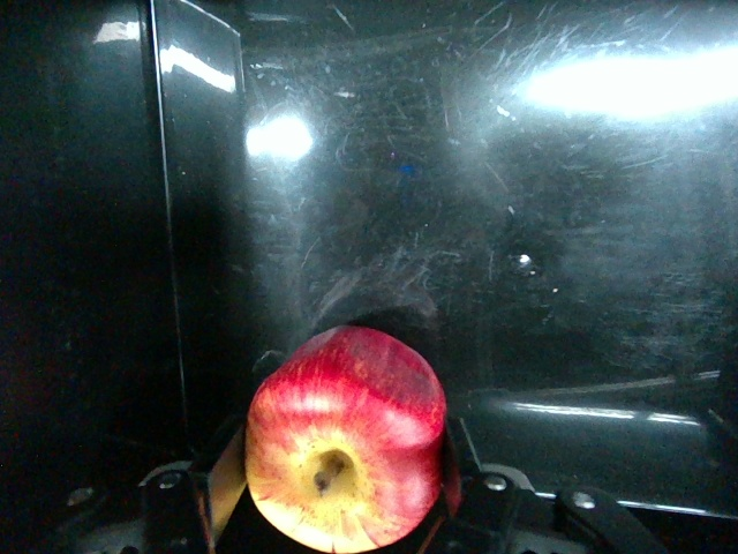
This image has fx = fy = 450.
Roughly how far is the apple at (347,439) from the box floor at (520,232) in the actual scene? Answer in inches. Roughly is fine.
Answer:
4 in.
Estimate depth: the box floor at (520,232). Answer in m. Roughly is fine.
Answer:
0.18 m.
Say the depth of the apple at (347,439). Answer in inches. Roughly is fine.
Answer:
5 in.
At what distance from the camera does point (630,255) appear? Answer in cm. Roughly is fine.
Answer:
17 cm.
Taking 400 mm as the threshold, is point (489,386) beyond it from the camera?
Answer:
No.
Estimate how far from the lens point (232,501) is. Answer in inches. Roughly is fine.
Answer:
5 in.
